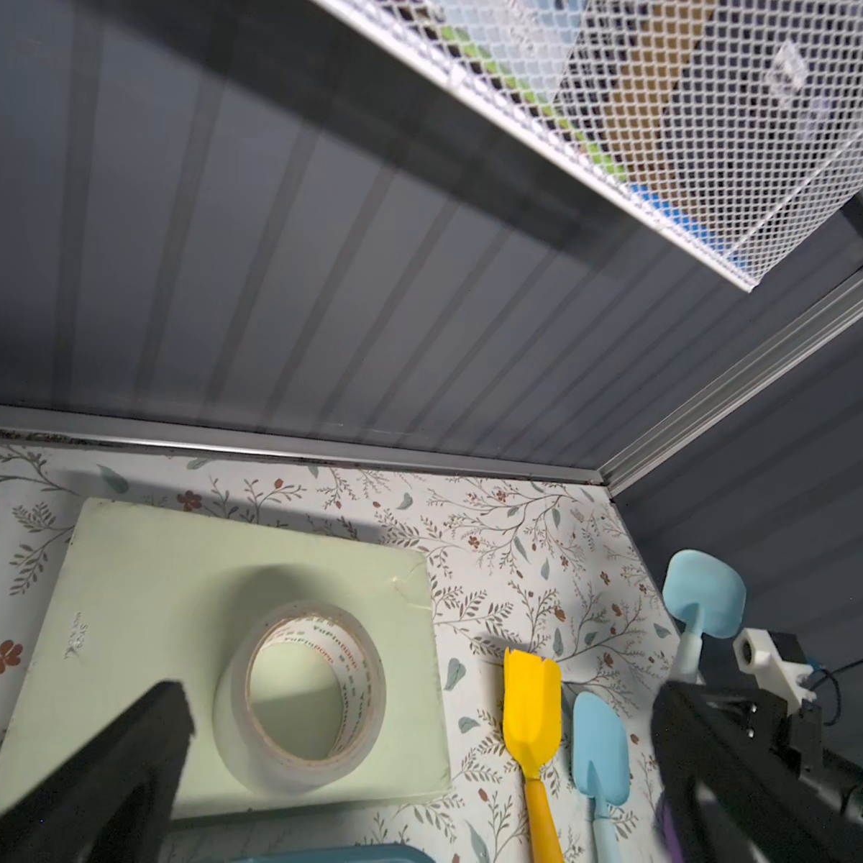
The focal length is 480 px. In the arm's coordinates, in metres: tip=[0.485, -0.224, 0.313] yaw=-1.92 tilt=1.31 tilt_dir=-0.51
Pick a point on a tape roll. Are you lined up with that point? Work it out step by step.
Tape roll: pixel (303, 695)
Spot straight below the gripper: below the image
Error right in the image ≈ 0.065 m
Error up in the image ≈ 0.085 m
Image right, in the arm's axes = (cos(yaw), sin(yaw)) = (cos(-1.92), sin(-1.92)) = (-0.342, -0.940)
Image up, in the arm's axes = (-sin(yaw), cos(yaw)) = (0.940, -0.342)
Move = error right · image right + error up · image up = 0.065 · (-0.342, -0.940) + 0.085 · (0.940, -0.342) = (0.058, -0.090) m
New position = tip + move = (0.485, -0.224) + (0.058, -0.090) = (0.543, -0.314) m
Distance to move = √(0.058² + (-0.090)²) = 0.107 m
Lined up (within 0.02 m)? 0.107 ≥ 0.02, so no
